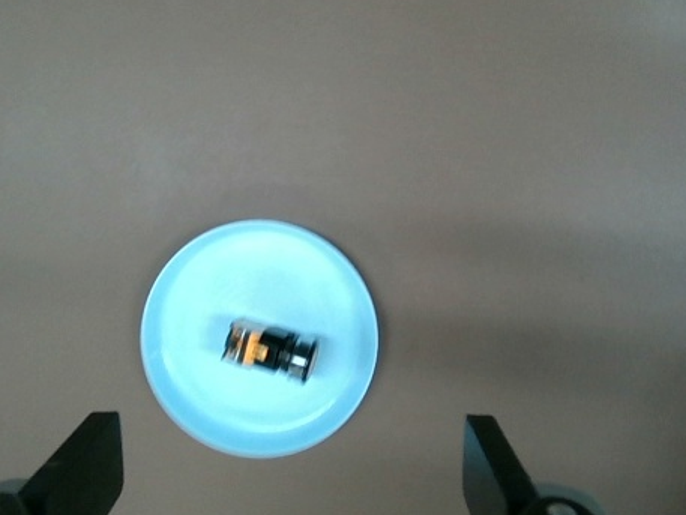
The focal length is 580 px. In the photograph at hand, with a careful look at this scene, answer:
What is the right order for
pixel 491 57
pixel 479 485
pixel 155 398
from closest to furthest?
pixel 479 485 → pixel 491 57 → pixel 155 398

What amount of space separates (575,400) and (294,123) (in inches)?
12.45

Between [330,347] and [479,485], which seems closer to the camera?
[479,485]

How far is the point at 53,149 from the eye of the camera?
0.465m

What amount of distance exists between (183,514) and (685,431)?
0.415 m

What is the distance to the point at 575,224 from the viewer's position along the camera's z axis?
0.463 metres

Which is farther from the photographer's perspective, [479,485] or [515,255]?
[515,255]

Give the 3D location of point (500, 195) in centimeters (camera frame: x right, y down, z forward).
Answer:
(12.5, -4.9, 46.2)

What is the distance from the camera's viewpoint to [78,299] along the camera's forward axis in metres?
0.477

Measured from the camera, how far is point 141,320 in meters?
0.479

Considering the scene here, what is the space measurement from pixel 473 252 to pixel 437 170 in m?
0.072

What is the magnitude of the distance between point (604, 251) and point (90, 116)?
42.7 cm

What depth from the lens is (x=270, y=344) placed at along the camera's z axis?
0.441 meters

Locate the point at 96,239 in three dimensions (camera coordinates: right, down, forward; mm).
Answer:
(-202, -15, 472)

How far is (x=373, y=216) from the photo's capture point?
18.35 inches

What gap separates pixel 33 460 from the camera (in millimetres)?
491

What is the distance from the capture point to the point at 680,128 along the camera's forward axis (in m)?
0.454

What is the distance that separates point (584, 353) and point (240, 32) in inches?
14.81

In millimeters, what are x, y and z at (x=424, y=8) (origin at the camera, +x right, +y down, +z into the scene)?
(64, -196, 449)

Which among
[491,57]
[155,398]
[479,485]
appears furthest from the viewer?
[155,398]

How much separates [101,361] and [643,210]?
0.455 meters

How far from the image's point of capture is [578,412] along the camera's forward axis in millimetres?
478
